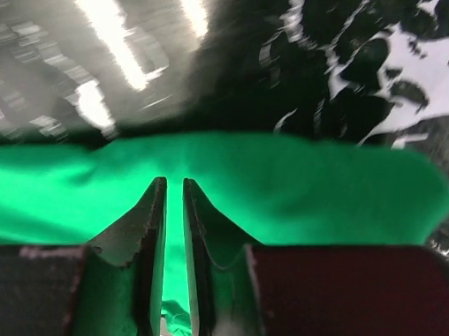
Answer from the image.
The gap between the jaw tips and the green cloth near (292, 190) is about 1.9 inches.
